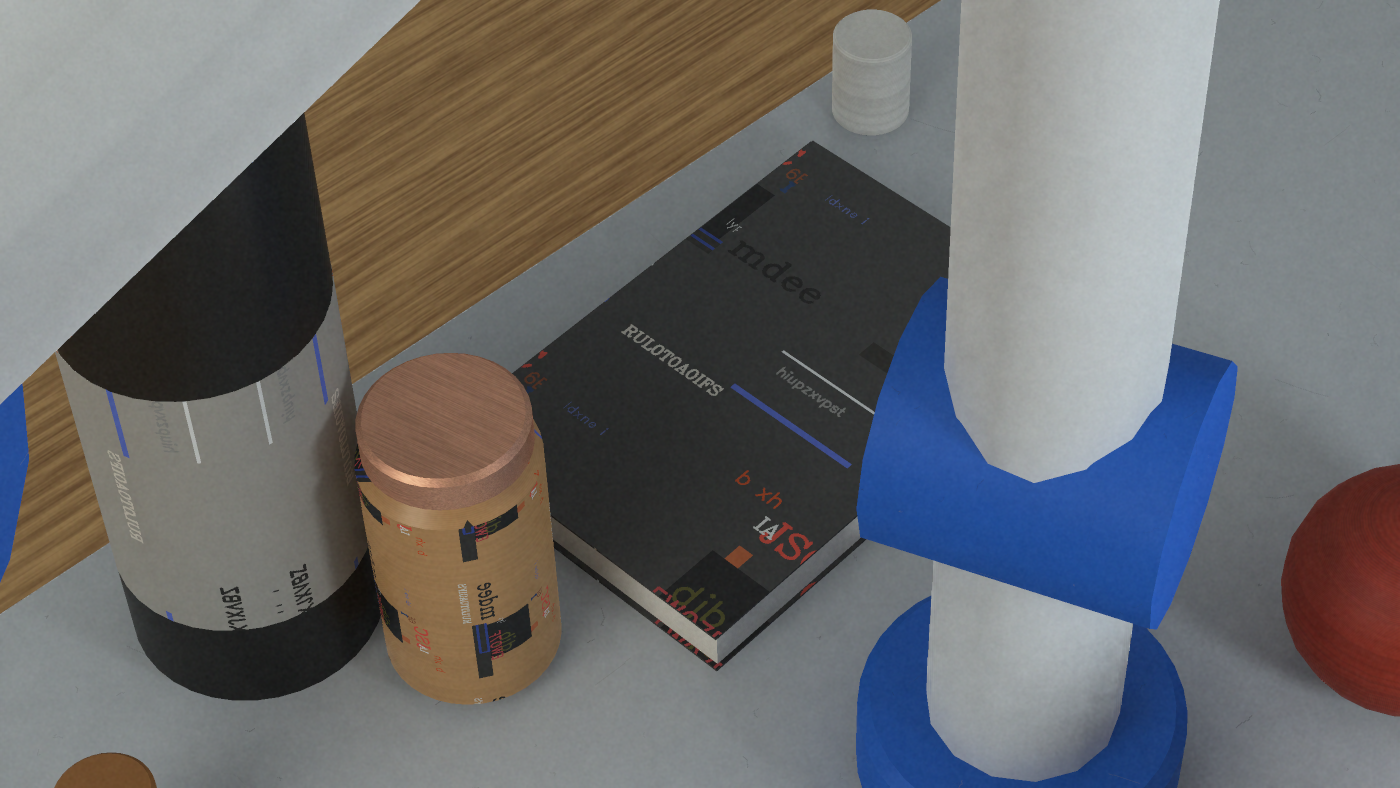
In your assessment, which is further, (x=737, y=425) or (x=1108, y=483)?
(x=737, y=425)

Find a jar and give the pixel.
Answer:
[458, 527]

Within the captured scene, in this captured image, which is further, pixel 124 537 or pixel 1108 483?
pixel 124 537

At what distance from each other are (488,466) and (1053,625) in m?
0.179

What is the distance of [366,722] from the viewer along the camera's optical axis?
980 mm

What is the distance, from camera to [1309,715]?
0.972m

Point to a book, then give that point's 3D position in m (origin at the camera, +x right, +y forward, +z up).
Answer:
[734,401], at (0.012, 1.044, -0.003)

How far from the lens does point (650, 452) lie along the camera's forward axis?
3.376 ft

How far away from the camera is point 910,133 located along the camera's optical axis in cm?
115.8

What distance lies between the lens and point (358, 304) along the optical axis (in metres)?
2.150

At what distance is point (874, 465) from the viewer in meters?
0.819

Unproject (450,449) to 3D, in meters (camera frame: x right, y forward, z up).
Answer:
(-0.077, 0.900, -0.017)

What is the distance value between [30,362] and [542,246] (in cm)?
171.7

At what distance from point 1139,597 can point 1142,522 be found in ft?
0.078

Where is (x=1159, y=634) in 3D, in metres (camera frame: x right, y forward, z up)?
(0.157, 0.996, -0.082)

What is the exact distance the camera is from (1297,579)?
0.946m

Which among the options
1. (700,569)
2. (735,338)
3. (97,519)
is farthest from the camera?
(97,519)

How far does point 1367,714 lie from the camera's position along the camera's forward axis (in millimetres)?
972

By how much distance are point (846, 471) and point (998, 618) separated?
0.565ft
